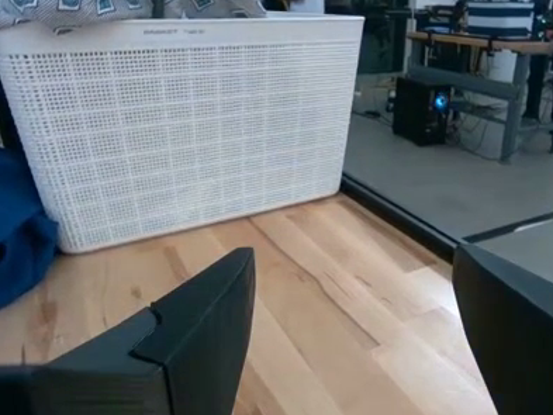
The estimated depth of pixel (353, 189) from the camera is 58.6 cm.
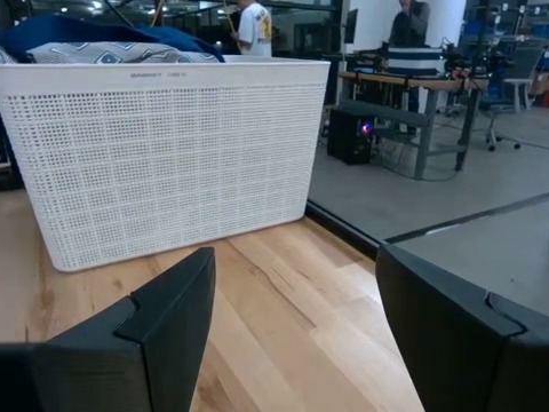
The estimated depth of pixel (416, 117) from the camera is 315.1 cm.
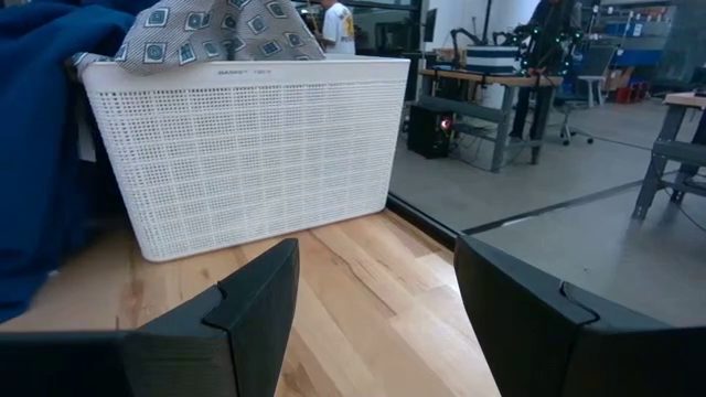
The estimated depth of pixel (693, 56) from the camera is 531.2 cm.
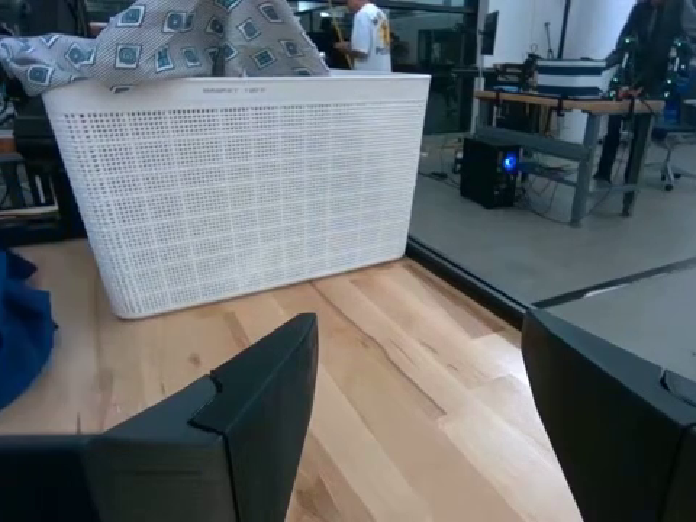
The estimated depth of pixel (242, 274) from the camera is 50.2 cm.
